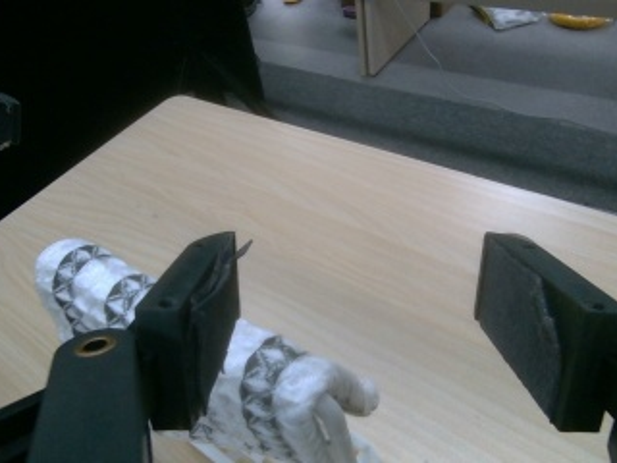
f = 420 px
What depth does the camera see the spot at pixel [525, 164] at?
125.6 centimetres from the camera.
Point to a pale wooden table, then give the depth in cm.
[375, 211], 43.4 centimetres
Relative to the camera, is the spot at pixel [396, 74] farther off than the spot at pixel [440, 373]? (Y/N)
Y
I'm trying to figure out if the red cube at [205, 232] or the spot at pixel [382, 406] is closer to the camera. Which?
I don't see a red cube.
